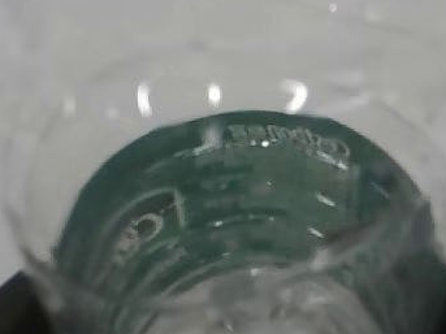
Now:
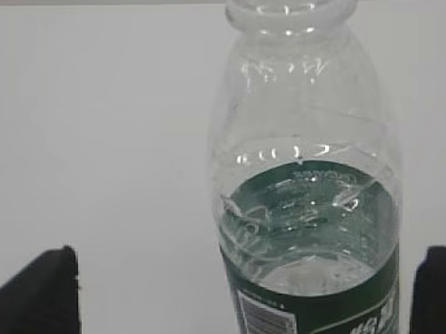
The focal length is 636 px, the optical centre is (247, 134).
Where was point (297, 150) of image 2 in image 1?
[219, 91]
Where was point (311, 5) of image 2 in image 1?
out of view
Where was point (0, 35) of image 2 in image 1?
out of view
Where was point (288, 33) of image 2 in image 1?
out of view
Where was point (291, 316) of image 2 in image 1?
out of view
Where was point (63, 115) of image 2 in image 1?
out of view
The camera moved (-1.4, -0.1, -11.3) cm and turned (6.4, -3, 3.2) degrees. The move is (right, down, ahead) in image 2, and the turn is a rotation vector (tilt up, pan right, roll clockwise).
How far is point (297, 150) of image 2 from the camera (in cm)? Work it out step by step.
Match in image 1: (219, 91)
Lens distortion: small
Corrected for the turn = (219, 91) rotated by (-6.4, 3, -3.2) degrees = (252, 163)
Parallax in x = 252 − 297 = -45 px
Pixels from centre = 252 − 247 = 5 px
Depth = (focal length × move right − pixels from centre × move ahead) ÷ parallax = (636 × (-1.4) − 5 × (-11.3)) ÷ (-45) = (-890.4 − (-56.5)) ÷ (-45) = -833.9 ÷ (-45) = 18.5 cm
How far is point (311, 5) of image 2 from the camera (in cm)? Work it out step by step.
Match in image 1: out of view, so can't triangulate
Depth ≈ 16.2 cm
